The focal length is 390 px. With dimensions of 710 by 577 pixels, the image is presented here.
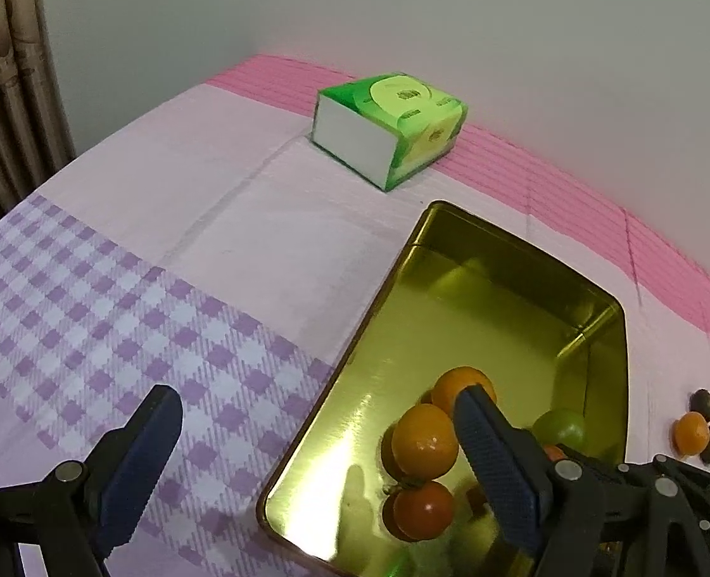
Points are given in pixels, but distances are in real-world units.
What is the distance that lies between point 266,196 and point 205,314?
0.398ft

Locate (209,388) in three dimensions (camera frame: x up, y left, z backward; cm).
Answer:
(-5.6, 7.9, -20.0)

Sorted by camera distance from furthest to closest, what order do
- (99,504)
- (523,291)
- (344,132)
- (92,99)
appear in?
(92,99), (344,132), (523,291), (99,504)

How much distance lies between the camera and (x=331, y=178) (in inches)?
13.25

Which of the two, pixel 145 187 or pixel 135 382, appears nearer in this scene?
pixel 135 382

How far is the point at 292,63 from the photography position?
0.492 m

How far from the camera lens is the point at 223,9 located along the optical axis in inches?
18.37

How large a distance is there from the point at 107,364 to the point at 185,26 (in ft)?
1.952

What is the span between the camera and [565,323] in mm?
290

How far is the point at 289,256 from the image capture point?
0.272 meters

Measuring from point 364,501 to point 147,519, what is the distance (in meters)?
0.113

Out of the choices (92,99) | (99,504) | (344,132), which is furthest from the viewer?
(92,99)

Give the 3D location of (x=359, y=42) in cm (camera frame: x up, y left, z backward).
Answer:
(32.9, -1.3, -45.2)

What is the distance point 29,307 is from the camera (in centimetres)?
19.9

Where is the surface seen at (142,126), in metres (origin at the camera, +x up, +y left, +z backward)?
(0.171, 0.219, -0.339)

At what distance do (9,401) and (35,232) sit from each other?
5.71 inches

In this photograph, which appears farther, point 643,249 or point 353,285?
point 643,249

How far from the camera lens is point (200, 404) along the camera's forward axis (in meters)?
0.193

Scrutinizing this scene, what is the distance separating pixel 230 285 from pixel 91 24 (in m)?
0.786

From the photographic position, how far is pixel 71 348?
19.3cm

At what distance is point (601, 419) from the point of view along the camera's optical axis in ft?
0.709

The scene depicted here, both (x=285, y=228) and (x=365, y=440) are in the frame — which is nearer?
(x=365, y=440)

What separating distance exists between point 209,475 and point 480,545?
154 mm
